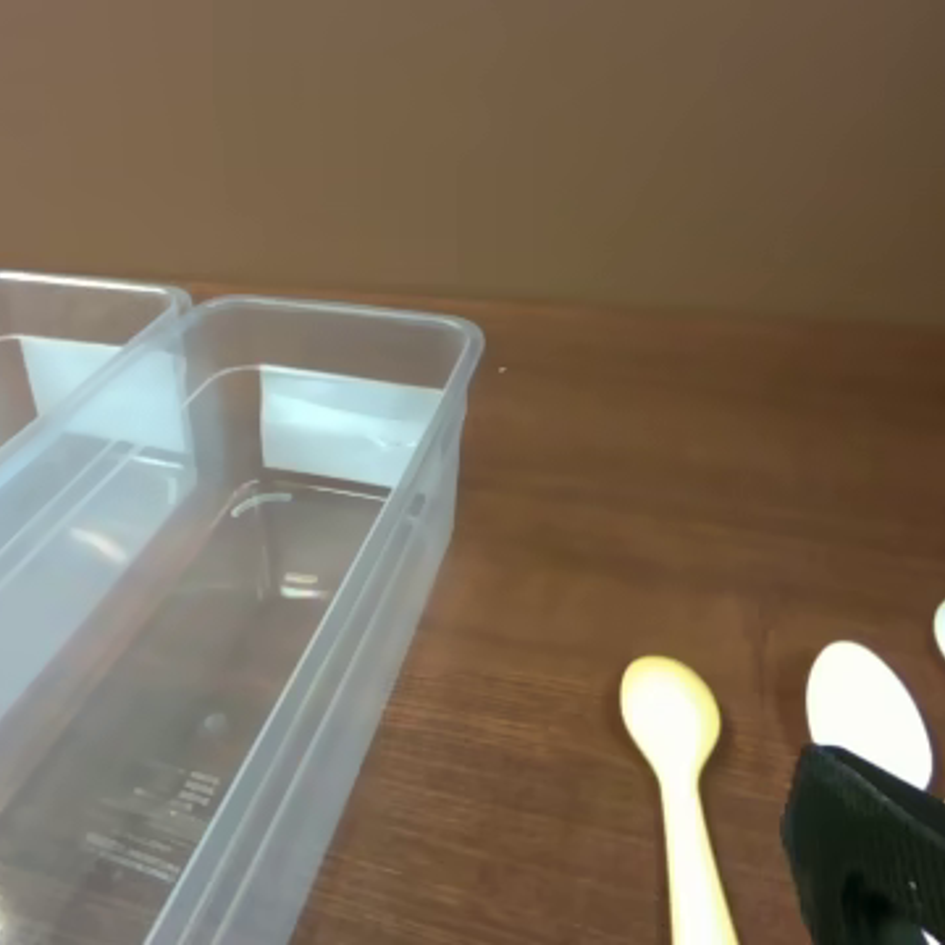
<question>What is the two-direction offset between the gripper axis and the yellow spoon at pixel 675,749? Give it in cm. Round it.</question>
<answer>10 to the right and 13 down</answer>
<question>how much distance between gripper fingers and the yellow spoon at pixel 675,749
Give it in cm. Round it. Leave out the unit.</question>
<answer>23</answer>
